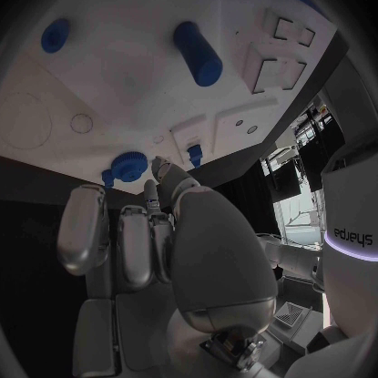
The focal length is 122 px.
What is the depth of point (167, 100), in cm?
10.9
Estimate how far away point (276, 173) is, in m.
1.253
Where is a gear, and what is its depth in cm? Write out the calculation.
Pixel: (126, 166)
Opposite edges: (125, 153), (134, 180)
Size in the image = √((134 − 125)² + (180 − 153)²) = 28 px
True size ≈ 4.3 cm
Distance from the camera = focal length × true size / size in the image = 122 × 4.3 / 28 = 18.7 cm
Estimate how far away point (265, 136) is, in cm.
24.8
